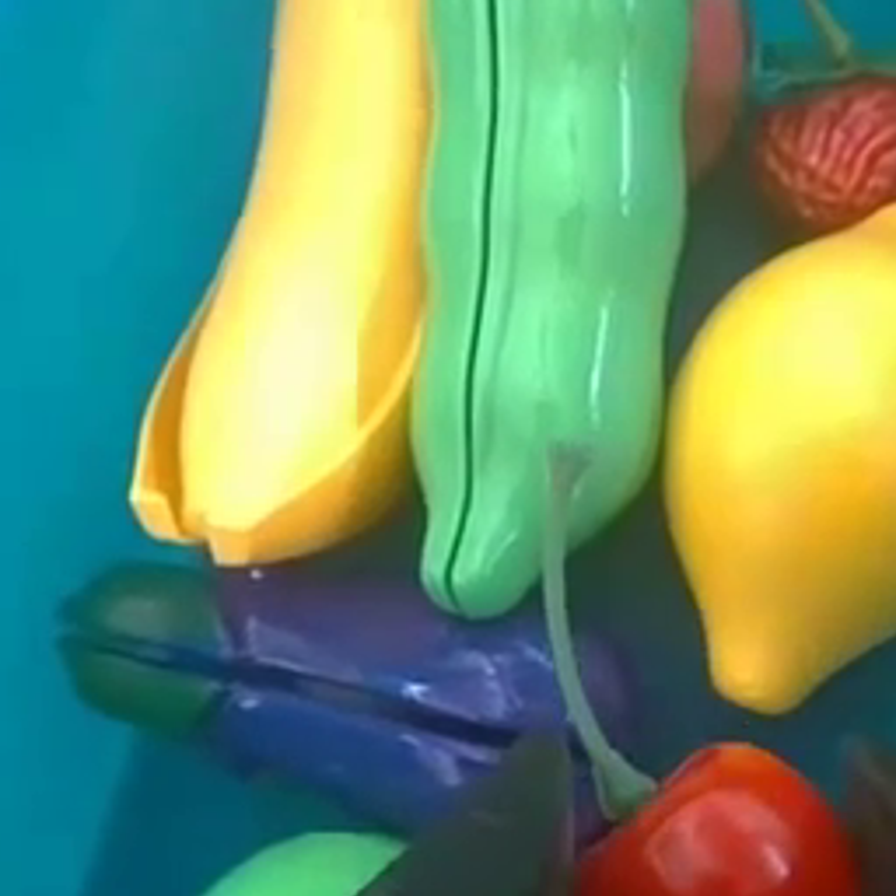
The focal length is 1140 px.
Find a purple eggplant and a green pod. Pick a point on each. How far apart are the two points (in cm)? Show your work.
Purple eggplant: pixel (358, 694), depth ≈ 13.7 cm
Green pod: pixel (561, 64), depth ≈ 12.4 cm
Offset across the image ≈ 7.4 cm
Depth offset = 13.7 - 12.4 = 1.3 cm
Total distance = √(offset across the image² + depth offset²) = √(7.4² + 1.3²) = 7.5 cm
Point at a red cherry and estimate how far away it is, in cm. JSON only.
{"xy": [715, 890], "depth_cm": 9.6}
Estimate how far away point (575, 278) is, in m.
0.129
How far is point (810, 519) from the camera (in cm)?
13.0
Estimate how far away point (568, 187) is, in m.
0.127
